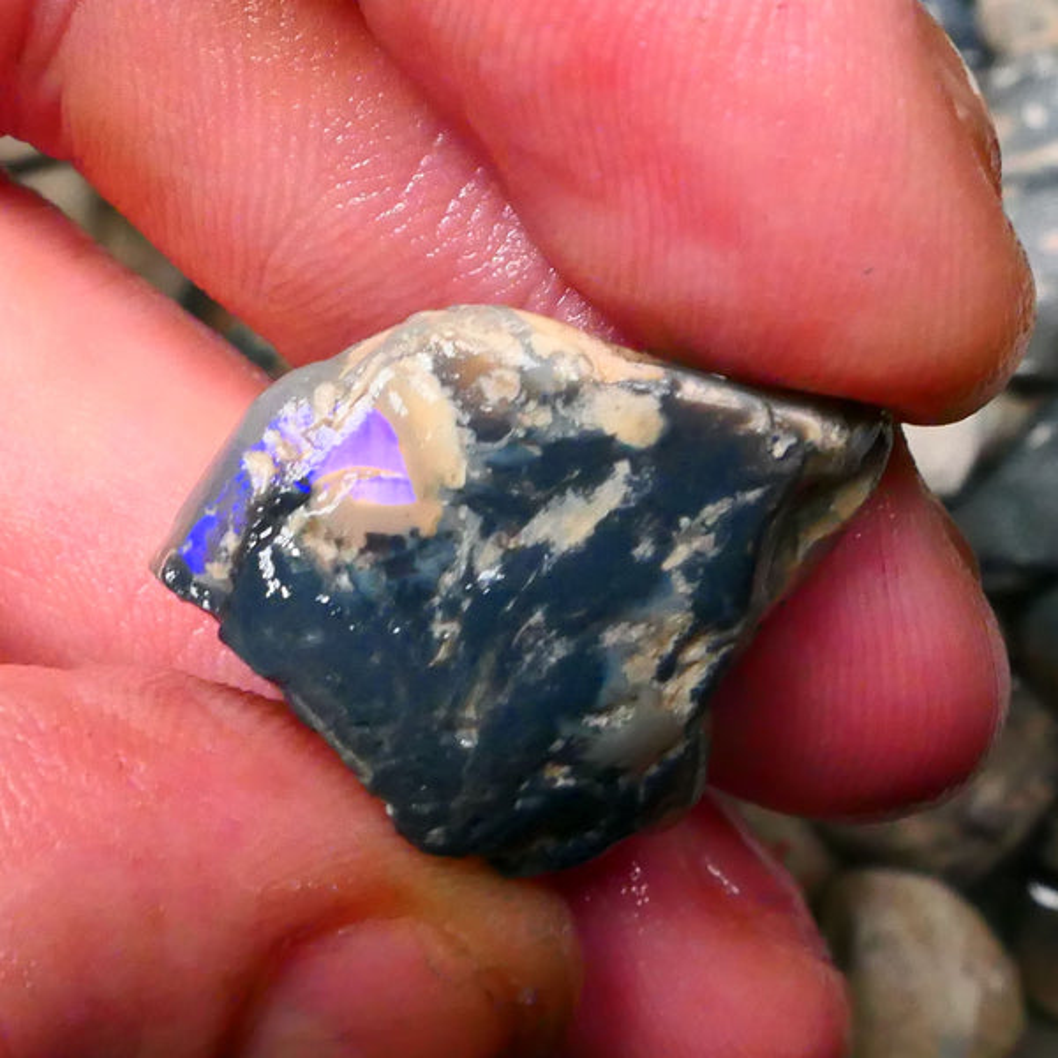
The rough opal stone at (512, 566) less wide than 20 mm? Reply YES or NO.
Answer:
NO
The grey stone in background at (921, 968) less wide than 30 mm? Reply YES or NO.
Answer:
YES
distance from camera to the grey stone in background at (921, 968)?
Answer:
148 mm
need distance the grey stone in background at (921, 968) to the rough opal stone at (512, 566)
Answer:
75 mm
